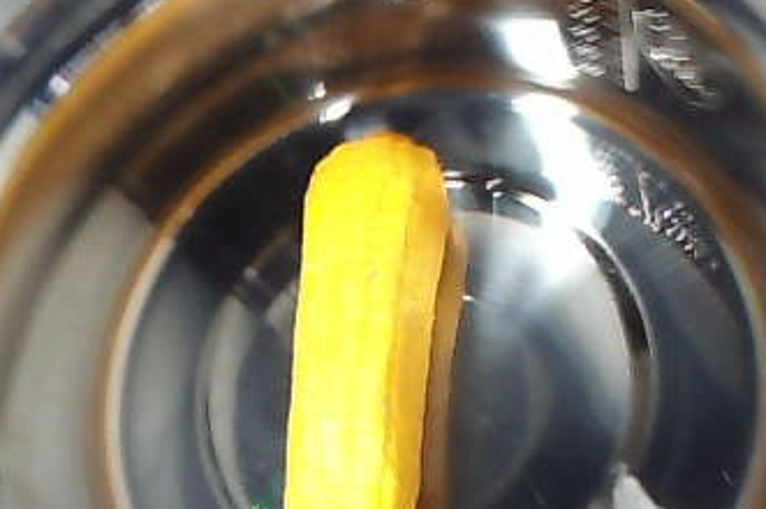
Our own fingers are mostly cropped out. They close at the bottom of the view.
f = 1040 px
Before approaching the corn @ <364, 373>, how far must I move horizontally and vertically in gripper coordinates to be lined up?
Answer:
1.5 cm right; 4.2 cm down
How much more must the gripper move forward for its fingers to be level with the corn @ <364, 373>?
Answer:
Around 12.5 cm
